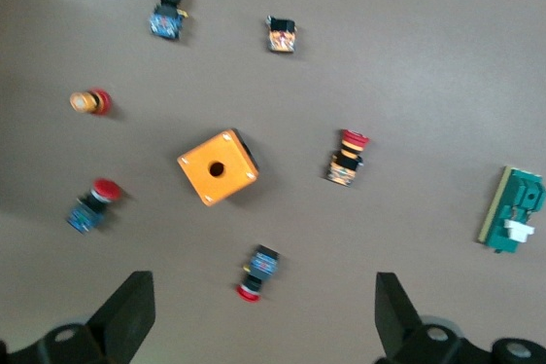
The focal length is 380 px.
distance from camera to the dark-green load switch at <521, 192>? 51.7 cm
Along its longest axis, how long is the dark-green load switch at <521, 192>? 12.2 cm
